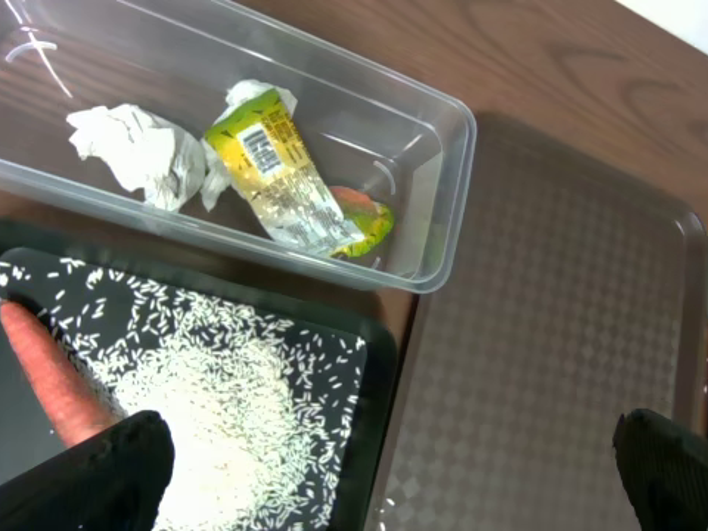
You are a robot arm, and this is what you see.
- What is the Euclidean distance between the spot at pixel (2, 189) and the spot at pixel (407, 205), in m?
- 0.275 m.
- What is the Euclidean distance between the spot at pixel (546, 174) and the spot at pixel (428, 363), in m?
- 0.215 m.
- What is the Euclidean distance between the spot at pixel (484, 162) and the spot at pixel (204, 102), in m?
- 0.239 m.
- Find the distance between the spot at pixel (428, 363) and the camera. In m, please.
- 0.381 m.
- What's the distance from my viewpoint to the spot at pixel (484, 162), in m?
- 0.427 m.
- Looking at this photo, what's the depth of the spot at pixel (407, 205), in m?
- 0.384 m.
